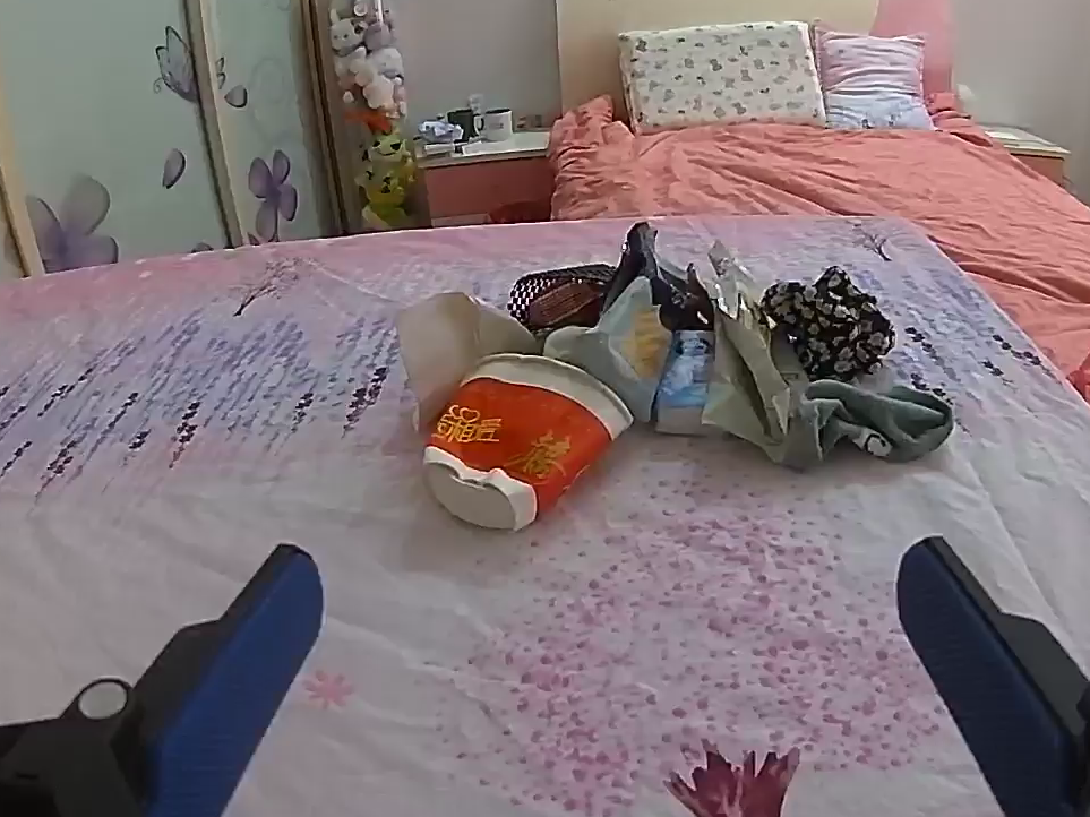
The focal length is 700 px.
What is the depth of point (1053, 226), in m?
1.449
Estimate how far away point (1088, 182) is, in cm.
276.3
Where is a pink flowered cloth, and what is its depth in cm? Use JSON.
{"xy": [165, 484], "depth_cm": 34.3}
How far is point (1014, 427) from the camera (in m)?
0.368
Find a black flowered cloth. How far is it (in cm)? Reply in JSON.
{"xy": [827, 315], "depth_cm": 39.7}
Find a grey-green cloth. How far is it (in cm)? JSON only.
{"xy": [878, 422], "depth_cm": 35.0}
